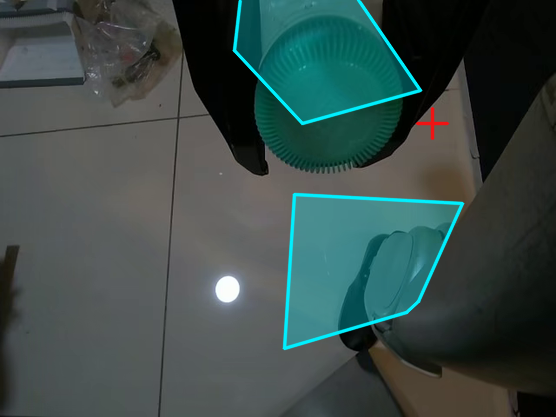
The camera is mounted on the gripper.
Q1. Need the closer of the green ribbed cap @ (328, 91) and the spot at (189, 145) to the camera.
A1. green ribbed cap @ (328, 91)

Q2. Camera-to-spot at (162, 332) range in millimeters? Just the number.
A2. 604

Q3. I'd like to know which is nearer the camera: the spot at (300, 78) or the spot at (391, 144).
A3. spot at (300, 78)

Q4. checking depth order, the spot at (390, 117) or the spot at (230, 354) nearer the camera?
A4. spot at (390, 117)

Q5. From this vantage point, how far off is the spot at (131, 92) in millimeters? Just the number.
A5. 675

